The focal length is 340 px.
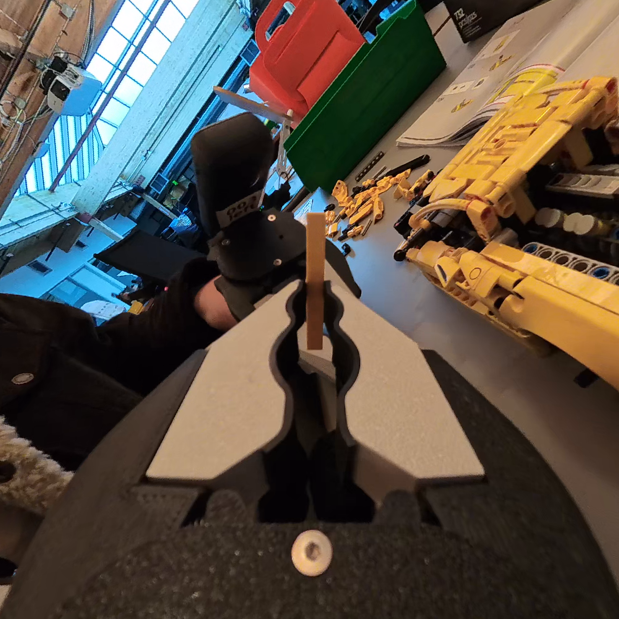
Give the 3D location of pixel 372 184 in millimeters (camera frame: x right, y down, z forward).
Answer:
(86, -169, 459)

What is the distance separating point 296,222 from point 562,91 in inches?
6.60

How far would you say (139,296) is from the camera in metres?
3.422

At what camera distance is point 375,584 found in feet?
0.147

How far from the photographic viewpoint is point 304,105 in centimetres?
103.2

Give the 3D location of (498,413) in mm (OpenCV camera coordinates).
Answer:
(43, 23, 74)

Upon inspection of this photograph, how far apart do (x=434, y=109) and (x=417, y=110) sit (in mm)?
78

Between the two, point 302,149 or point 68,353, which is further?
point 302,149

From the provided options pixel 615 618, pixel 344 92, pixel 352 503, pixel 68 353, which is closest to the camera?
pixel 615 618

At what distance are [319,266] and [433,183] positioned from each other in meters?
0.098

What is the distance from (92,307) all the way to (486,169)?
427.2 cm

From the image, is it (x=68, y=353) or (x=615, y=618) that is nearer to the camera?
(x=615, y=618)

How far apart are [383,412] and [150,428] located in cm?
5.1

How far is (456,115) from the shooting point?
38.8 cm

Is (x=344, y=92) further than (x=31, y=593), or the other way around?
(x=344, y=92)

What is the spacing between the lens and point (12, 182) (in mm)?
4524

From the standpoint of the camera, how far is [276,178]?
49.41 inches

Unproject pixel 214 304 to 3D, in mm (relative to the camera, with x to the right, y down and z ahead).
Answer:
(-92, -5, 335)

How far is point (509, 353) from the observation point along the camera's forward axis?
0.168 m

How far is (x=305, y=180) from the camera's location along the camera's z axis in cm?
59.1

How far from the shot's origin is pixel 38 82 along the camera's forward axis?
13.649ft

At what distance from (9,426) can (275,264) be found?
24.2cm

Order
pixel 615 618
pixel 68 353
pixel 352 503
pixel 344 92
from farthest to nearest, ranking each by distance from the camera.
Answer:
pixel 344 92 > pixel 68 353 > pixel 352 503 > pixel 615 618
